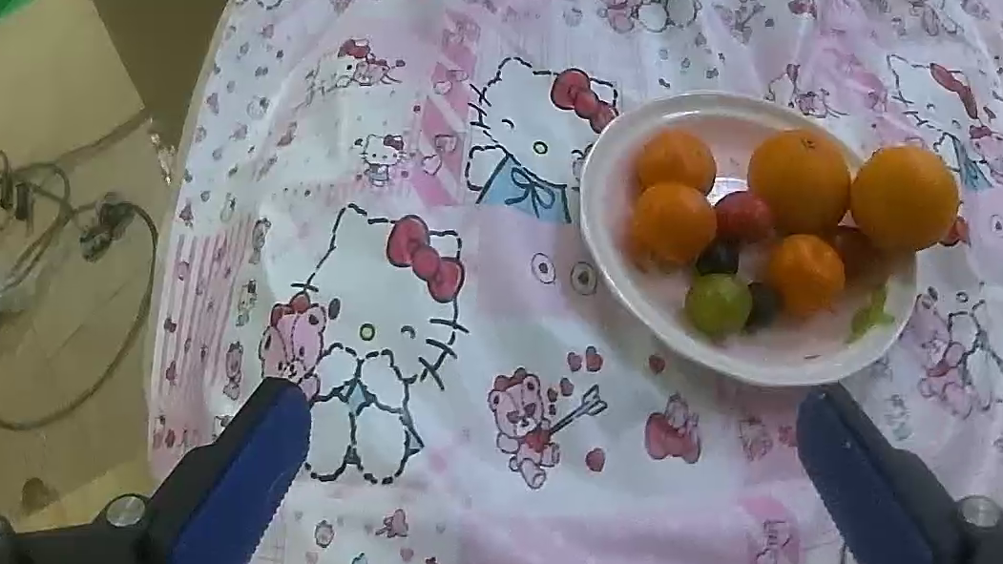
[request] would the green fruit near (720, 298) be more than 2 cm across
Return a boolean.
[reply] True
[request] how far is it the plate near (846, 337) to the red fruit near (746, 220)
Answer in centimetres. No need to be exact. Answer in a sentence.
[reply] The distance is about 8 cm.
